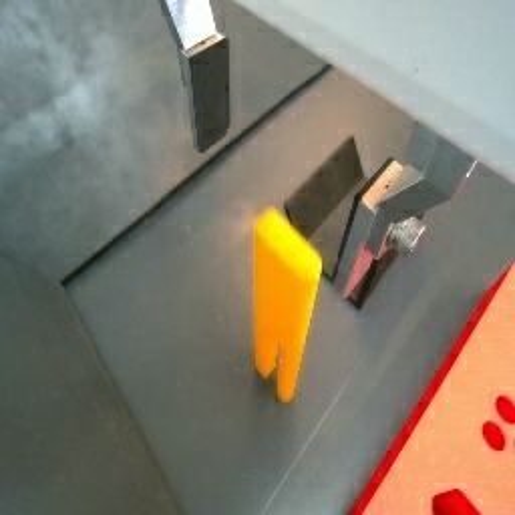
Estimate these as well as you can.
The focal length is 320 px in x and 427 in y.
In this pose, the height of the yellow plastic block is 15.2 centimetres.
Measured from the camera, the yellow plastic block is 16.1 centimetres away.
